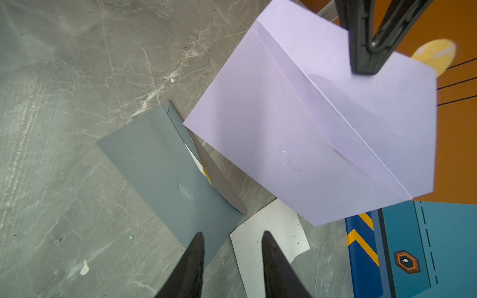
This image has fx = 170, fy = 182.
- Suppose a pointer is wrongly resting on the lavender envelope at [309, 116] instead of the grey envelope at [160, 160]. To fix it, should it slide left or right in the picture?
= left
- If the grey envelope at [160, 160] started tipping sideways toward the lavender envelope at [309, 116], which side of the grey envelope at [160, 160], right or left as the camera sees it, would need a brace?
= right
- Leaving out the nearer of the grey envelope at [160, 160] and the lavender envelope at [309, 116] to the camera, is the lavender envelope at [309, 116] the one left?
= no
